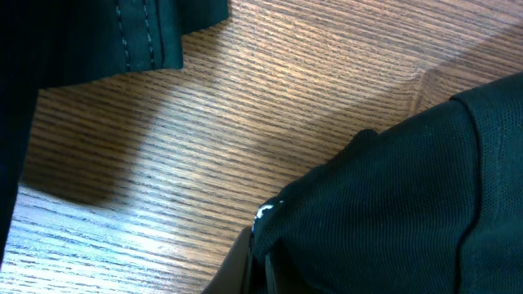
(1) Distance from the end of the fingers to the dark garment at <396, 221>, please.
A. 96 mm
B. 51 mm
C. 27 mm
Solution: B. 51 mm
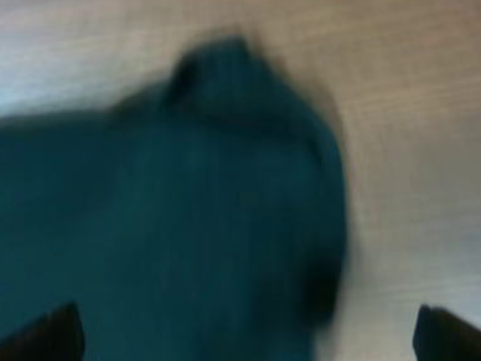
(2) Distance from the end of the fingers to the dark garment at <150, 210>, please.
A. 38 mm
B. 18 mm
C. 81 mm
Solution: C. 81 mm
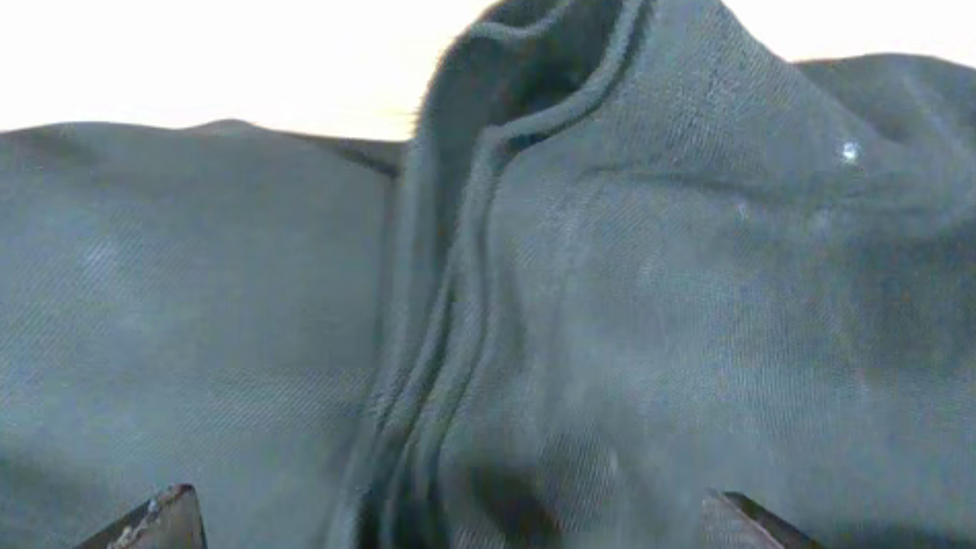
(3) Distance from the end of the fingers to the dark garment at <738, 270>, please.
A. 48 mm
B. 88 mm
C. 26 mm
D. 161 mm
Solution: B. 88 mm
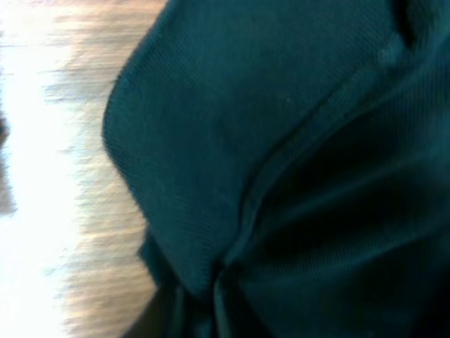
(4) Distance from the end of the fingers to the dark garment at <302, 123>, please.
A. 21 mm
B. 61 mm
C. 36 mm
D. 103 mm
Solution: B. 61 mm
